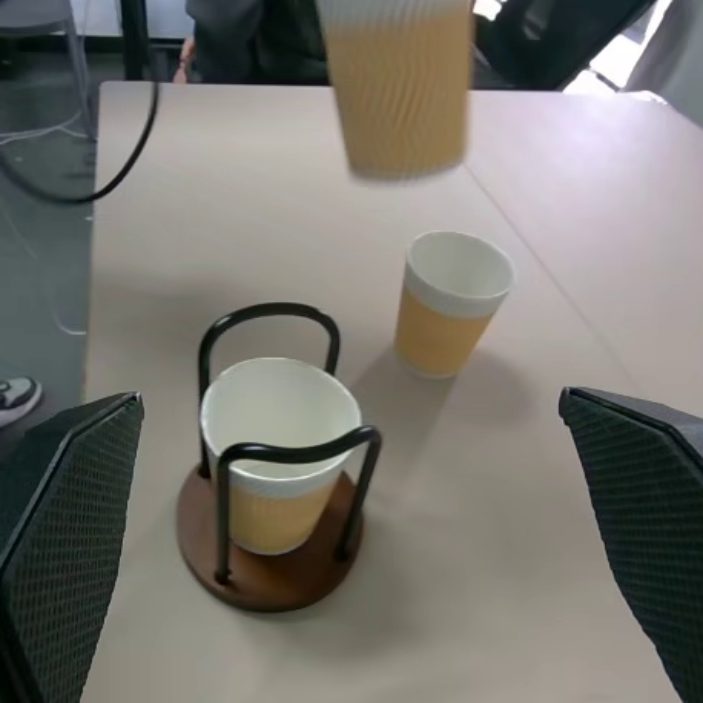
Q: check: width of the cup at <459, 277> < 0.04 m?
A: No.
